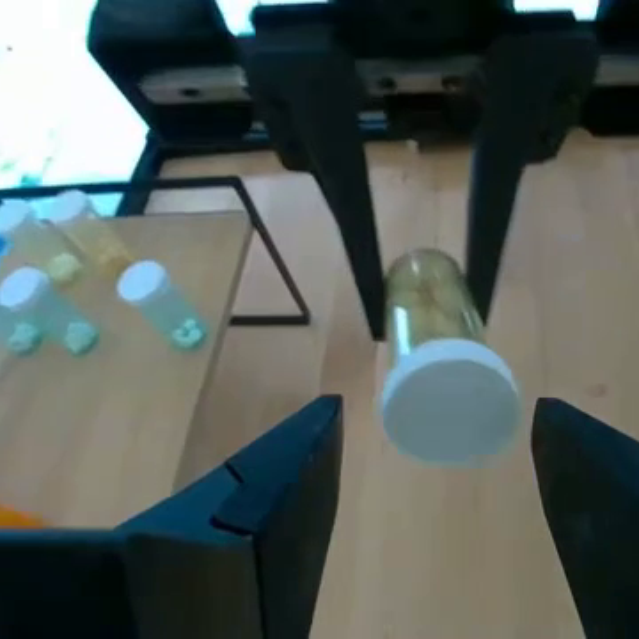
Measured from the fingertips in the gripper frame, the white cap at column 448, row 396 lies 0.1 cm right, 0.5 cm up and 0.2 cm forward.
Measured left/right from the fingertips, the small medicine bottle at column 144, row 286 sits 14.4 cm left.
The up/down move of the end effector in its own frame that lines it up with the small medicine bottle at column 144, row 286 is 3.2 cm down.
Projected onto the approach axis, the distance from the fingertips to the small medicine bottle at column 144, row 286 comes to 20.5 cm.
